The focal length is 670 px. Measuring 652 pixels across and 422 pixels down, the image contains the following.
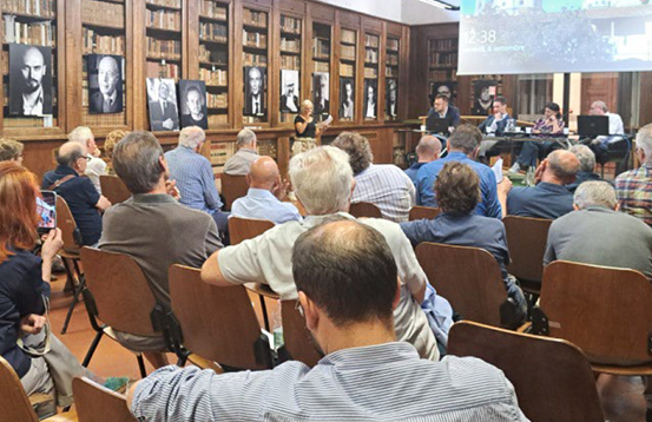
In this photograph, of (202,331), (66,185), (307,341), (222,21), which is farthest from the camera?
(222,21)

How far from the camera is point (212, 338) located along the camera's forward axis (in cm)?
254

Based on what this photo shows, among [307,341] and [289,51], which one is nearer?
[307,341]

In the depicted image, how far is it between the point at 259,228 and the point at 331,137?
8.92 metres

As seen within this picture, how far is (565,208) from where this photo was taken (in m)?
3.96

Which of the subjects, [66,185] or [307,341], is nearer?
[307,341]

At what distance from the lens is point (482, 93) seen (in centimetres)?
1356

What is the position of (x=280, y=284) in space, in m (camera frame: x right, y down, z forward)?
(-0.16, 0.25, 2.29)

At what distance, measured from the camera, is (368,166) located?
4.49 m

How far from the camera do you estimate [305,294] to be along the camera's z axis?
4.13 ft

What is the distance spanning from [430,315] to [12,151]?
3.98 metres

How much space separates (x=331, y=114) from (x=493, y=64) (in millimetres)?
2949

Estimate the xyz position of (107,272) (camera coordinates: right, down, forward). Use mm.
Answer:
(-913, 258, 2786)

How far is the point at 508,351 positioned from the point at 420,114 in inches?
508

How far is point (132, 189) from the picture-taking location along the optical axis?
2.94 metres

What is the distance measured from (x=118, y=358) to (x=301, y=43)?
27.3 ft

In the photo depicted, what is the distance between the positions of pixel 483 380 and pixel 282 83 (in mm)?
10052

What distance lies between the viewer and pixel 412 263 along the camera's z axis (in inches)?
82.2

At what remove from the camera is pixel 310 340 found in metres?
2.13

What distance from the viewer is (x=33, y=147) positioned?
7127 millimetres

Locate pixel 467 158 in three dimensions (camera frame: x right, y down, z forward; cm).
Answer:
(104, -39, 493)

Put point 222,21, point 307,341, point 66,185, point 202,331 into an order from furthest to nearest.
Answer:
1. point 222,21
2. point 66,185
3. point 202,331
4. point 307,341

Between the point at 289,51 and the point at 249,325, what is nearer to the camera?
the point at 249,325
